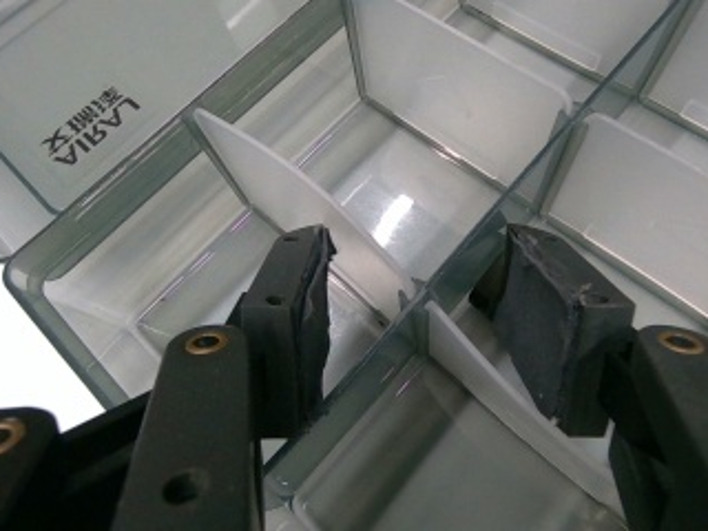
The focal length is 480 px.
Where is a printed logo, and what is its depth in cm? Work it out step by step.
Position in the image: (94, 122)
Opposite edges: (51, 158), (125, 98)
Span in the image = sqrt((125 - 51)^2 + (158 - 98)^2) = 95 px
Physical span ≈ 3.0 cm
Distance from the camera = focal length * physical span / span in the image = 480 * 3.0 / 95 = 15.2 cm
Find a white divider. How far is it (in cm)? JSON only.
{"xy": [474, 102], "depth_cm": 11.3}
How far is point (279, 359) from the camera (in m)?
0.073
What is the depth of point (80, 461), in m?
0.061
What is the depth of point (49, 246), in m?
0.094
